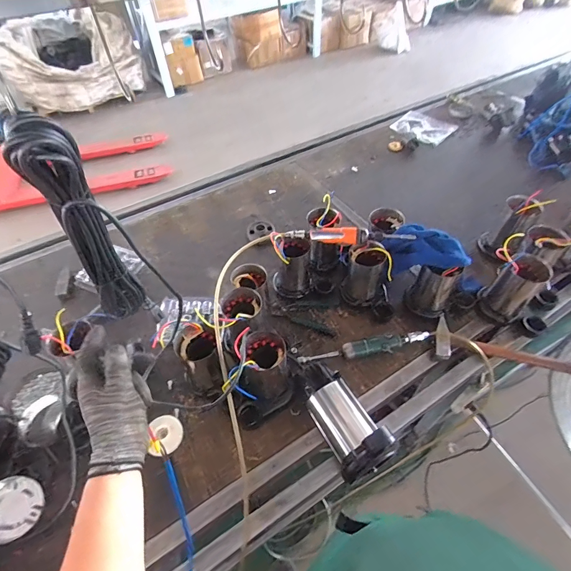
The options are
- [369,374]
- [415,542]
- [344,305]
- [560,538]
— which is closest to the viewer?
[415,542]

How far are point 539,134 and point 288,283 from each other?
1281 mm

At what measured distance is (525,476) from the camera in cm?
124.1

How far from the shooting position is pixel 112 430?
40.1cm

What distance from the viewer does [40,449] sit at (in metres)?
0.74

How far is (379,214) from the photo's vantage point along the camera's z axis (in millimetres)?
982

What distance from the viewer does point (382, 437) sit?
62.0 cm

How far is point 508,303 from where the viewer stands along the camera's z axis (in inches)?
36.73

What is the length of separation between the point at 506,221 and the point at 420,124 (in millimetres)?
824

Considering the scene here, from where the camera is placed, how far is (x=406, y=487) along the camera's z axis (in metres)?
1.38

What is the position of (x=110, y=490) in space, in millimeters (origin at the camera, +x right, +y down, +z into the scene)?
(-186, 217, 376)

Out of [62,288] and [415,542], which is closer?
[415,542]

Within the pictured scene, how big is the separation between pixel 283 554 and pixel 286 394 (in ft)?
2.71

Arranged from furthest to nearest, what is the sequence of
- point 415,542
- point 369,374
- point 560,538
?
point 560,538 > point 369,374 > point 415,542

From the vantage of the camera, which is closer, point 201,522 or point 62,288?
point 201,522

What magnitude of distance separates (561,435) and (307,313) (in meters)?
0.99

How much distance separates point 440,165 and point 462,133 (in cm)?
37.6

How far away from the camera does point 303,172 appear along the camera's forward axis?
4.542 feet

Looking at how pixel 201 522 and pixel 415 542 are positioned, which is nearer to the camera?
pixel 415 542

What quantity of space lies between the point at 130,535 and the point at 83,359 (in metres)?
0.21

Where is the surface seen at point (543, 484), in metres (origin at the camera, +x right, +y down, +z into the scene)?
(0.878, 0.675, 1.203)

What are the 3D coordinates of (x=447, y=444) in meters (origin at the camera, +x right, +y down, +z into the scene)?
(0.664, 0.651, 1.452)

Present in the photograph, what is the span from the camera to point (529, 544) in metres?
1.14
